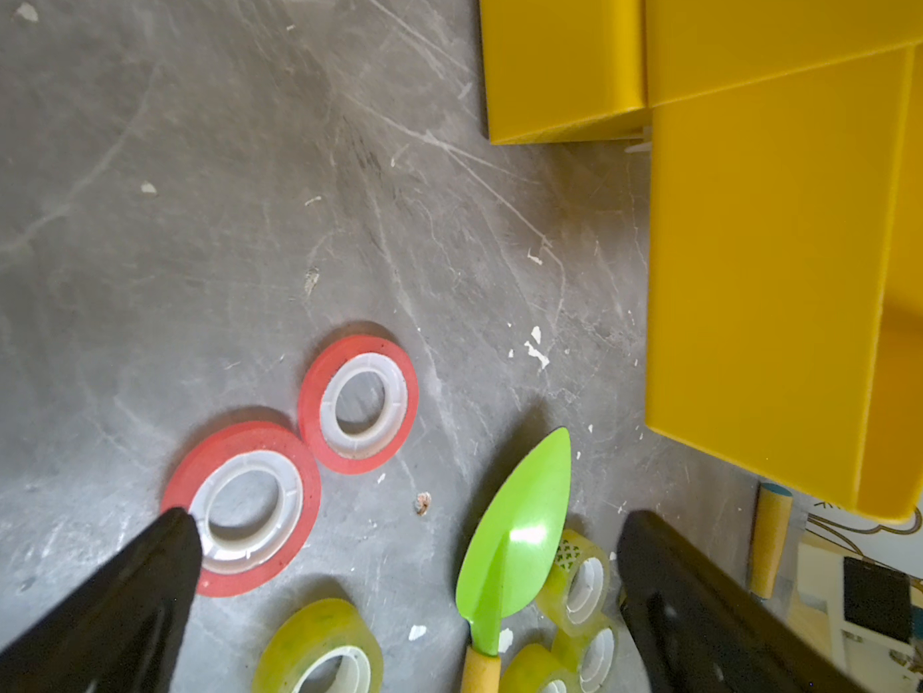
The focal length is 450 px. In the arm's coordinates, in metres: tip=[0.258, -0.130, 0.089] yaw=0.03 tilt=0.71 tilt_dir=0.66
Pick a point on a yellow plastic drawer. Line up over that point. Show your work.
Yellow plastic drawer: at (818, 171)
Spot straight below the gripper: (271, 413)
Error right in the image ≈ 0.105 m
Error up in the image ≈ 0.075 m
Image right, in the arm's axes = (cos(yaw), sin(yaw)) = (cos(0.03), sin(0.03)) = (1.000, 0.030)
Image up, in the arm's axes = (-sin(yaw), cos(yaw)) = (-0.030, 1.000)
Move = error right × image right + error up × image up = 0.105 × (1.000, 0.030) + 0.075 × (-0.030, 1.000) = (0.103, 0.078) m
Target = tip + move = (0.258, -0.130) + (0.103, 0.078) = (0.361, -0.052) m
Distance to move = √(0.103² + 0.078²) = 0.129 m
Lined up to begin with (within 0.02 m)? 0.129 ≥ 0.02, so no
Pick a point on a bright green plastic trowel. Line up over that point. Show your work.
Bright green plastic trowel: at (508, 562)
Spot straight below the gripper: (271, 413)
Error right in the image ≈ 0.126 m
Error up in the image ≈ -0.104 m
Image right, in the arm's axes = (cos(yaw), sin(yaw)) = (cos(0.03), sin(0.03)) = (1.000, 0.030)
Image up, in the arm's axes = (-sin(yaw), cos(yaw)) = (-0.030, 1.000)
Move = error right × image right + error up × image up = 0.126 × (1.000, 0.030) + (-0.104) × (-0.030, 1.000) = (0.129, -0.100) m
Target = tip + move = (0.258, -0.130) + (0.129, -0.100) = (0.387, -0.230) m
Distance to move = √(0.129² + (-0.100)²) = 0.163 m
Lined up to begin with (within 0.02 m)? 0.163 ≥ 0.02, so no
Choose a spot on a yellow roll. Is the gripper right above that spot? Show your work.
Yellow roll: at (321, 634)
Spot straight below the gripper: (271, 413)
Error right in the image ≈ 0.013 m
Error up in the image ≈ -0.080 m
Image right, in the arm's axes = (cos(yaw), sin(yaw)) = (cos(0.03), sin(0.03)) = (1.000, 0.030)
Image up, in the arm's axes = (-sin(yaw), cos(yaw)) = (-0.030, 1.000)
Move = error right × image right + error up × image up = 0.013 × (1.000, 0.030) + (-0.080) × (-0.030, 1.000) = (0.015, -0.080) m
Target = tip + move = (0.258, -0.130) + (0.015, -0.080) = (0.273, -0.210) m
Distance to move = √(0.015² + (-0.080)²) = 0.081 m
Lined up (within 0.02 m)? 0.081 ≥ 0.02, so no
